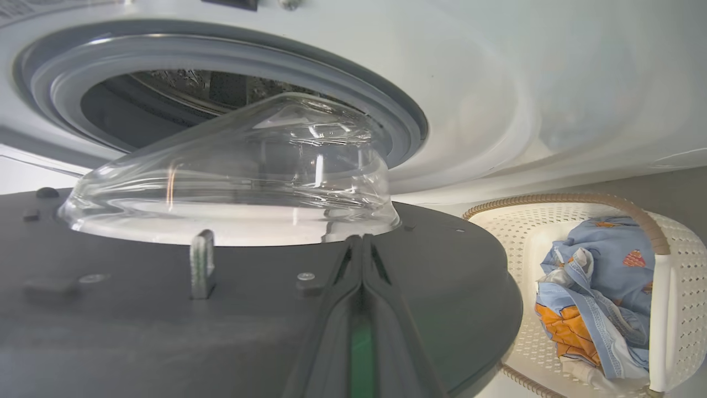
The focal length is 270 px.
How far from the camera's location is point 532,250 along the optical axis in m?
0.449

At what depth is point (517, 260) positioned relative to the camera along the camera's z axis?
0.453 metres

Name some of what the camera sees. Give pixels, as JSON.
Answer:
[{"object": "washing machine door", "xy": [110, 320]}, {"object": "gasket", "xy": [342, 94]}, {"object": "glass bowl", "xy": [232, 172]}]

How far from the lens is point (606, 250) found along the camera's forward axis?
329 mm

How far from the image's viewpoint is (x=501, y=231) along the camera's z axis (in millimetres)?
447

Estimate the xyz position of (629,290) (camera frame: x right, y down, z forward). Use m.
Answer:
(0.308, 0.103, 0.289)

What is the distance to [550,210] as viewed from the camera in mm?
357

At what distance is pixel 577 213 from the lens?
0.344 m

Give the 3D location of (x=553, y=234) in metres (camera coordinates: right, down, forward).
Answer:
(0.323, 0.059, 0.433)

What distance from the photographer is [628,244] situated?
0.987 feet

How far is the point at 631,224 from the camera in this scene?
1.029ft
